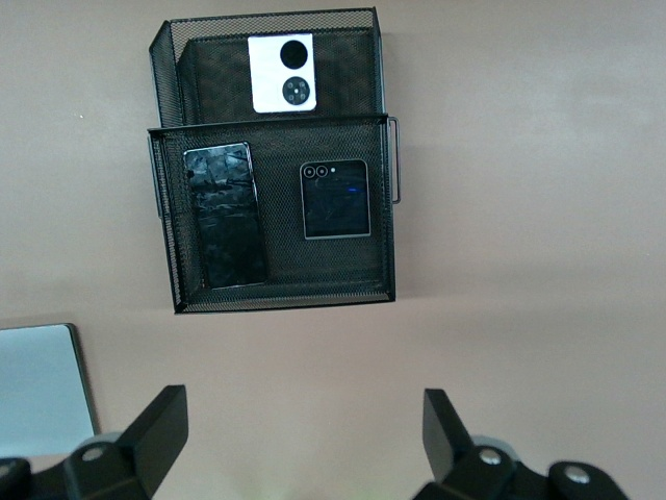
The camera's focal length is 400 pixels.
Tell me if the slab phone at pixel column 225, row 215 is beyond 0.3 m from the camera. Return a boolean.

True

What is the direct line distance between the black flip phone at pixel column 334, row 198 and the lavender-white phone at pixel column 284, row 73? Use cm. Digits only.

16.8

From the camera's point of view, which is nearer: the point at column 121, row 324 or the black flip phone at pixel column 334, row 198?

black flip phone at pixel column 334, row 198

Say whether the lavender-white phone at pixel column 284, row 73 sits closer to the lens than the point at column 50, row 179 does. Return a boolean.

True

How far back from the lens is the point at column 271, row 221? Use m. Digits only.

0.448

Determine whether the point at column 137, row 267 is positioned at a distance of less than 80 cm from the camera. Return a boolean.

True

